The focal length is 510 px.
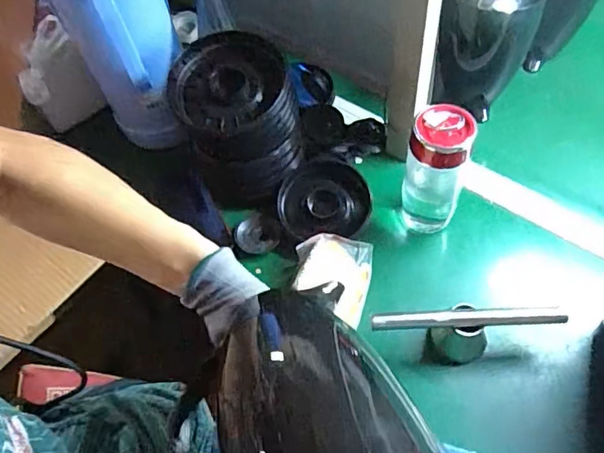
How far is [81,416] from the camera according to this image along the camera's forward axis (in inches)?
18.58

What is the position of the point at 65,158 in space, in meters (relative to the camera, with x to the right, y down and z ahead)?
(-0.188, -0.055, 0.411)

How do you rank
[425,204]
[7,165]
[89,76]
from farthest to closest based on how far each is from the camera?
[89,76] → [425,204] → [7,165]

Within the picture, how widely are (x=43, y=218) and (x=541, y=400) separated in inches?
20.69

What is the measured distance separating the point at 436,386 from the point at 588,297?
0.215 meters

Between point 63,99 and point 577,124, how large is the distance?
0.791 metres

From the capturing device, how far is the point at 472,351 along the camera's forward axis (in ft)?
1.892

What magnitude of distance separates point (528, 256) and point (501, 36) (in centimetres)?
30.4

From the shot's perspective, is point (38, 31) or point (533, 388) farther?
point (38, 31)

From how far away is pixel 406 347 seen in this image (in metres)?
0.574

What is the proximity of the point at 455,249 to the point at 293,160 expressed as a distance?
0.797 feet

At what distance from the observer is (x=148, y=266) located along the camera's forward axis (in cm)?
42.2

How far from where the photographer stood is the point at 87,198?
404 mm

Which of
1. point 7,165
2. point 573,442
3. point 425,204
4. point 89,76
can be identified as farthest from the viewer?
point 89,76

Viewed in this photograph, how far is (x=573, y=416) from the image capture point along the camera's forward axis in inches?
21.69

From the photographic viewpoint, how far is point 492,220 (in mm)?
673

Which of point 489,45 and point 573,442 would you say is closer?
point 573,442

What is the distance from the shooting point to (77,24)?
62.8cm

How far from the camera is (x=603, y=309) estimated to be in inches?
23.40

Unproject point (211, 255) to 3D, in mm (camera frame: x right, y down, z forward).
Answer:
(-72, 23, 411)

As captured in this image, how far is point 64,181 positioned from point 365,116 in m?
0.480

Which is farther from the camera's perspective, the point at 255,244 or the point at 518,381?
the point at 255,244

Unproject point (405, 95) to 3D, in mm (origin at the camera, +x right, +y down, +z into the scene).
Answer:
(148, -188, 730)
